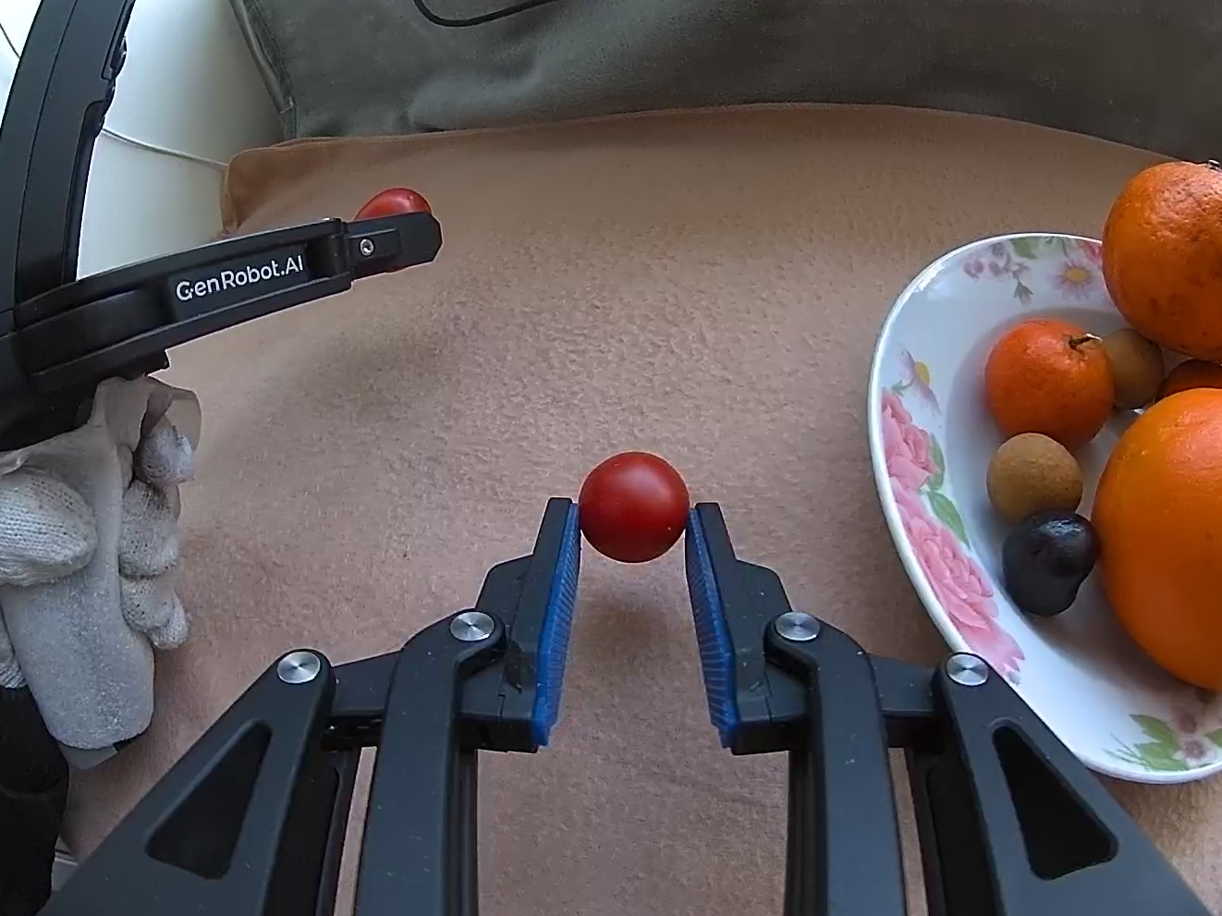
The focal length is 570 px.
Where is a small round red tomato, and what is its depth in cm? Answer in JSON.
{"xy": [635, 505], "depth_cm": 11.4}
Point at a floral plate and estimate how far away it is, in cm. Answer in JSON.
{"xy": [917, 435], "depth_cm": 12.7}
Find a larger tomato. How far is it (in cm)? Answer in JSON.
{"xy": [390, 201], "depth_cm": 18.9}
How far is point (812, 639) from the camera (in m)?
0.074
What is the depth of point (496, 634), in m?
0.076
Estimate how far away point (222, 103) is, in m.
0.318
